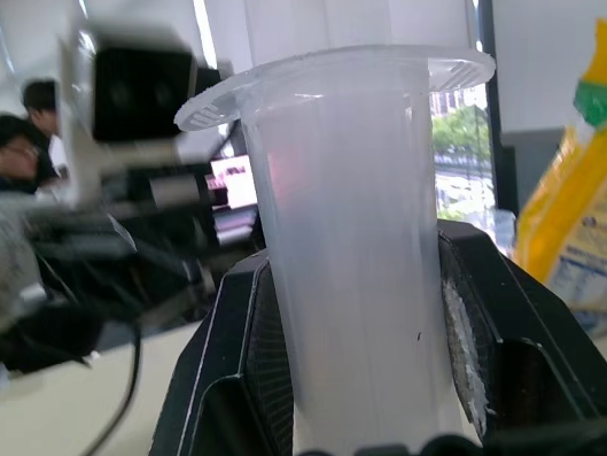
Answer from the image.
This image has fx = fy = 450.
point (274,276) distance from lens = 8.4 cm.
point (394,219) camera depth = 7.5 cm.
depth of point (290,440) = 7.6 cm.
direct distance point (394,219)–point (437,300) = 1.8 cm.
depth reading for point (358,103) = 7.1 cm.
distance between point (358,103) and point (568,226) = 40.2 cm.
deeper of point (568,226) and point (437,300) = Point (568,226).
